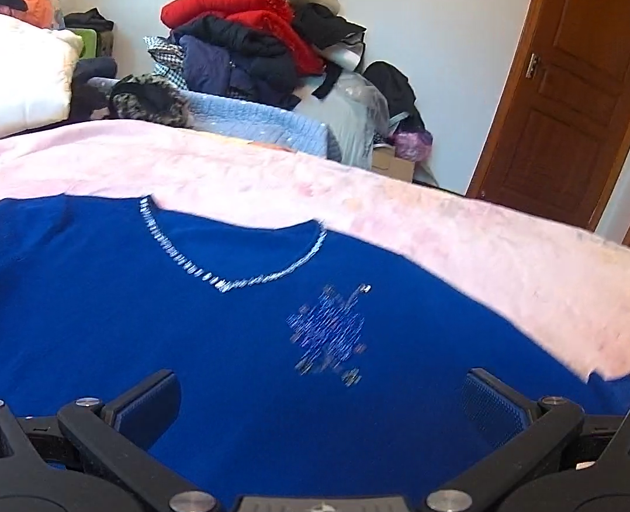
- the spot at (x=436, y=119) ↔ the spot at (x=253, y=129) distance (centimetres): 156.7
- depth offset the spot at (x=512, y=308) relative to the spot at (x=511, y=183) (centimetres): -180.8
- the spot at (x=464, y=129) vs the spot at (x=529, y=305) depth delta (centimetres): 173.4
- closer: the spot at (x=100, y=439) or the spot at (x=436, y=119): spot at (x=100, y=439)
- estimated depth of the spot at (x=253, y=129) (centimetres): 89.2
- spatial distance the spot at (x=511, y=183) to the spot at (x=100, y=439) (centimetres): 248.9
